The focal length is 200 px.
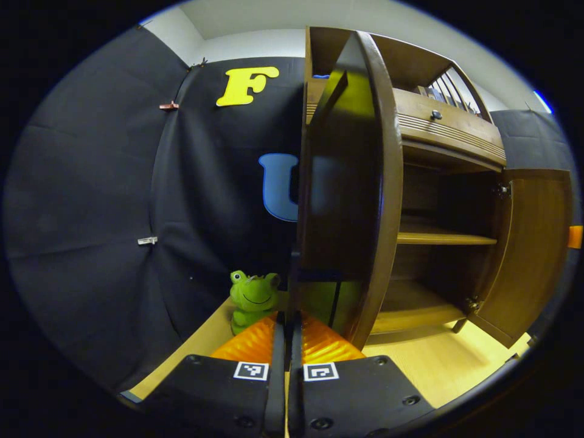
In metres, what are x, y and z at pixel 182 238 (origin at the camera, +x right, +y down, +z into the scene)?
(-0.531, 0.107, 0.831)

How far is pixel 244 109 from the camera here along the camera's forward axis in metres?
0.772

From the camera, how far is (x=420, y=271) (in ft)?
2.301

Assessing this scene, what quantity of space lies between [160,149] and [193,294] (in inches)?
34.58

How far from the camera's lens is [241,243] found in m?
0.872

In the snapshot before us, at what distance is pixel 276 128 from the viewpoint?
0.788 metres

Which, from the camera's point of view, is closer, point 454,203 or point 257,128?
point 454,203

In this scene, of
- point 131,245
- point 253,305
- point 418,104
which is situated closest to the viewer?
point 418,104

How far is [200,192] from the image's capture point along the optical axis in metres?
0.815

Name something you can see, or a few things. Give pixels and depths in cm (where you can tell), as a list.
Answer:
- door handle [294,286]
- green frog toy [251,298]: 49.6 cm

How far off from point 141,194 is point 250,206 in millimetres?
514

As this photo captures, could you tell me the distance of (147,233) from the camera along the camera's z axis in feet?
2.361

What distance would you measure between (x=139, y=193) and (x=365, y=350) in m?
1.073

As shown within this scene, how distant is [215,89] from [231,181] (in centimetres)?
60.5

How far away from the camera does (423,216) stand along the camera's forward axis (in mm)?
675

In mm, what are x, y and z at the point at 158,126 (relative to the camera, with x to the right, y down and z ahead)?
(-633, -502, 665)

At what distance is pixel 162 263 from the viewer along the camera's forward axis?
0.800 meters

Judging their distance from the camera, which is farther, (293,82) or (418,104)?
(293,82)
